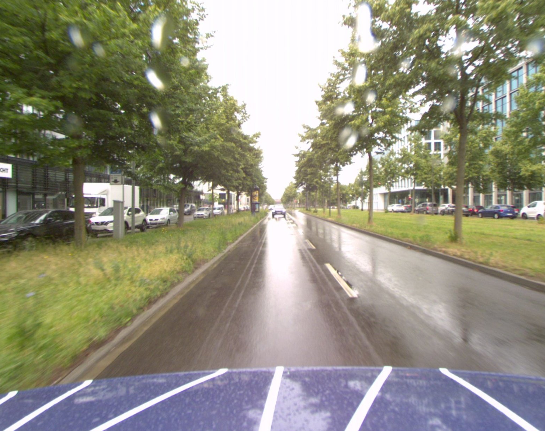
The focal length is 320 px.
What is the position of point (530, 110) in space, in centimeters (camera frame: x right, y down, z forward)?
(1552, -631, 1865)

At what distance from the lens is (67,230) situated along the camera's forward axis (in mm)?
12200

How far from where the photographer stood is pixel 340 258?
361 inches

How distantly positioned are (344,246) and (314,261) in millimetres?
3289

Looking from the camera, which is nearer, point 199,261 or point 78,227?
point 199,261

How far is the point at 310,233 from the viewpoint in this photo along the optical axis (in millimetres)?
17138

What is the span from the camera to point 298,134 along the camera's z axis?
20.6 m

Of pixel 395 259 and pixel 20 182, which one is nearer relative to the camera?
pixel 395 259

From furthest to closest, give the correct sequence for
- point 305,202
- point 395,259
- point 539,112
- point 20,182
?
point 305,202 → point 20,182 → point 539,112 → point 395,259

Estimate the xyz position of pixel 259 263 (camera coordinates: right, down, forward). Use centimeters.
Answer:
(-35, 137, 923)

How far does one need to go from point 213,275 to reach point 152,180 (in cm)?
1041

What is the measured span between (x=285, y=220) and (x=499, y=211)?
2479 centimetres

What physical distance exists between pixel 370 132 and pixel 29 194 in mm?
25582

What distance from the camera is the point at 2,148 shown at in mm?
6393

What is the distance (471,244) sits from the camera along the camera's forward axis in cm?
1064

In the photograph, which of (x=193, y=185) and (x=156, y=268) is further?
(x=193, y=185)

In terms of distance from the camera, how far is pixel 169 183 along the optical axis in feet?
55.5

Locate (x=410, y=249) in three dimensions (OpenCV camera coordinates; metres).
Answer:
(4.35, 1.08, 9.94)

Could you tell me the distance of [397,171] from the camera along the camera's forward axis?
48073 millimetres

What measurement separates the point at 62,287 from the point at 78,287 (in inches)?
24.4

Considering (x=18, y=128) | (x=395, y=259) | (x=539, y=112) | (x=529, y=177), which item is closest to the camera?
(x=18, y=128)

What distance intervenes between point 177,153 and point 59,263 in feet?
34.7

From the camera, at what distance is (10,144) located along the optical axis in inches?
281
